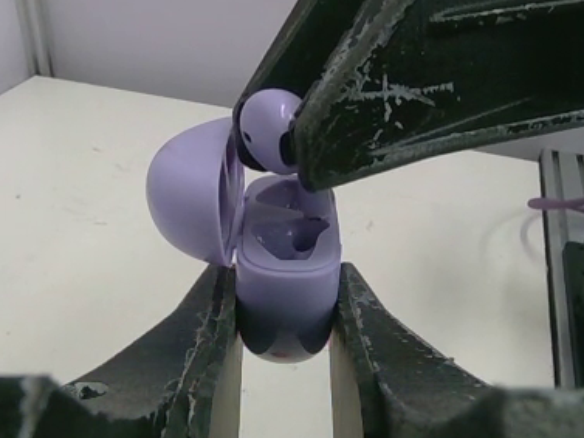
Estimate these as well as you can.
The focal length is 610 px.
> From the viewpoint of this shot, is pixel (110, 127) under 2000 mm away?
yes
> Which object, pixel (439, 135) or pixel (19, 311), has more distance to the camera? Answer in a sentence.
That would be pixel (19, 311).
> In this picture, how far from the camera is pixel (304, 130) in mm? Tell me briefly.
102 mm or so.
